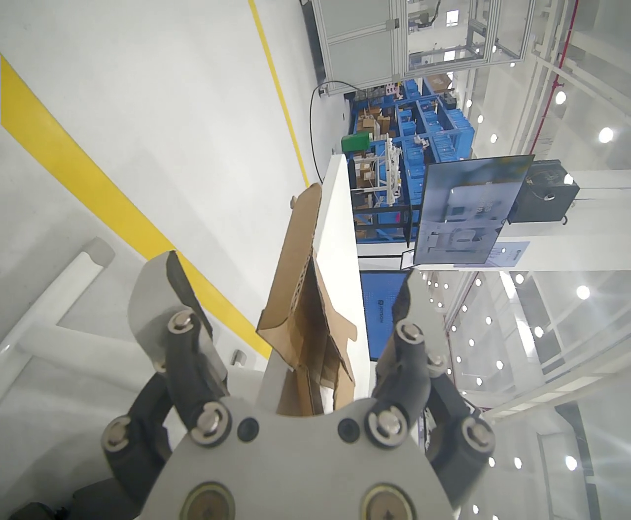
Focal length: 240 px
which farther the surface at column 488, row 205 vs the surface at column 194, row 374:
the surface at column 488, row 205
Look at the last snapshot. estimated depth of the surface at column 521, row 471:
390 centimeters
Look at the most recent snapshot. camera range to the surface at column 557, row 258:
294 centimeters
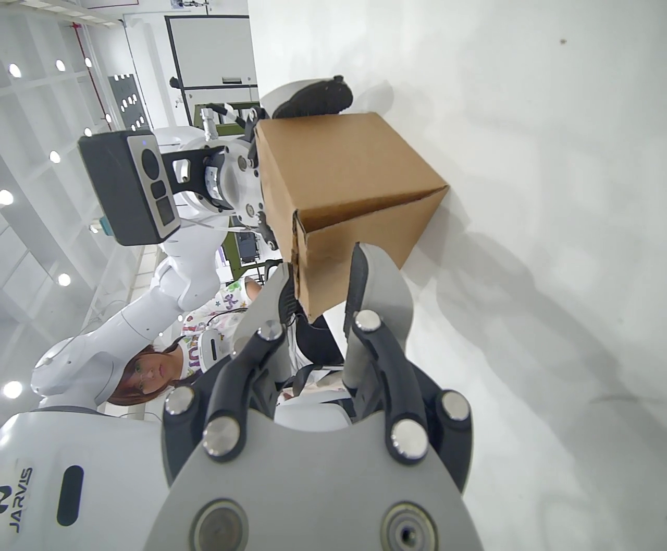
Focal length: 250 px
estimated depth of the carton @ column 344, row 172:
12 centimeters
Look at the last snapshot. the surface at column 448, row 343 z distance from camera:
15 centimeters
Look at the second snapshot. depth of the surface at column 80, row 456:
30 centimeters
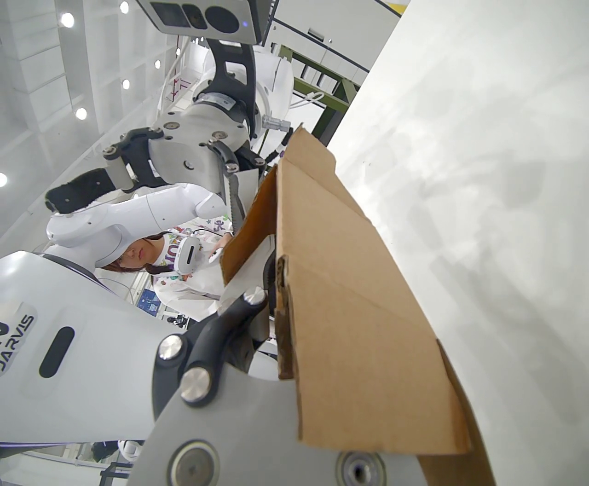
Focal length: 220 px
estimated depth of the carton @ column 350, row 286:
7 centimeters
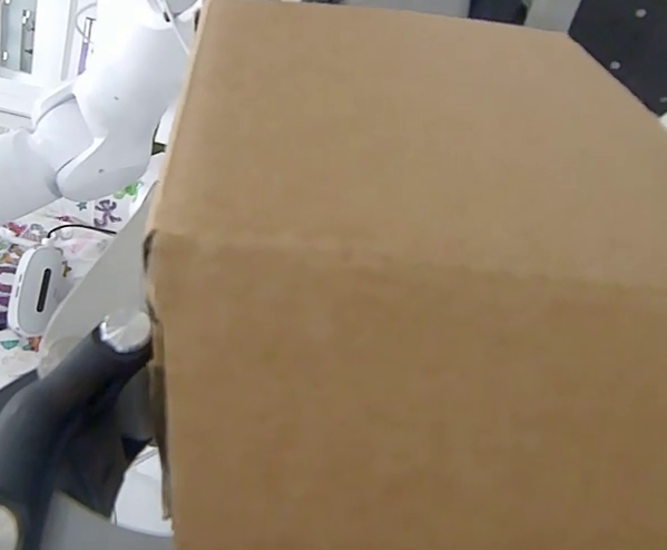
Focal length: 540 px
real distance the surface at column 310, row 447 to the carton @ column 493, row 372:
2 centimeters
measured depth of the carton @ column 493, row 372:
6 centimeters
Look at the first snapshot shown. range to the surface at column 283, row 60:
168 centimeters
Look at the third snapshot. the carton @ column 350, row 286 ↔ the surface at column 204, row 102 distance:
19 centimeters
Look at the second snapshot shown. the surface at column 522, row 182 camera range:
9 centimeters
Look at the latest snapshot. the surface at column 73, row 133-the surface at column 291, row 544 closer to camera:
the surface at column 291, row 544
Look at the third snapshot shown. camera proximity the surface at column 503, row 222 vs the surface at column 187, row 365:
the surface at column 187, row 365
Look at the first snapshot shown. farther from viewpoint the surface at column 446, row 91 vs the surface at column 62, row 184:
the surface at column 446, row 91
